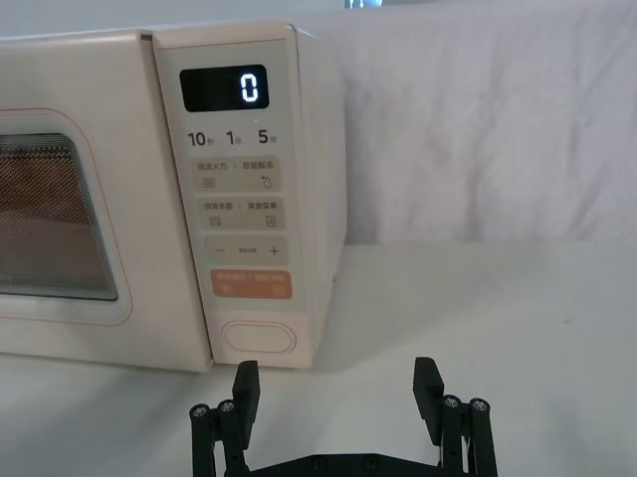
(1) At what distance from the camera does the spot at <538, 369> appear?
Solution: 12.0 inches.
(2) quick check: the spot at <487, 367> or the spot at <124, 71> closer to cam?
Solution: The spot at <124, 71>.
(3) Which is nearest the camera out of the spot at <68, 427> and the spot at <122, 350>?
Solution: The spot at <68, 427>.
(4) Which of these two is further from the camera: the spot at <352, 350>, the spot at <309, 208>?
Solution: The spot at <352, 350>.
(5) what's the real distance the spot at <124, 71> to the spot at <122, 350>
Solution: 8.7 inches.
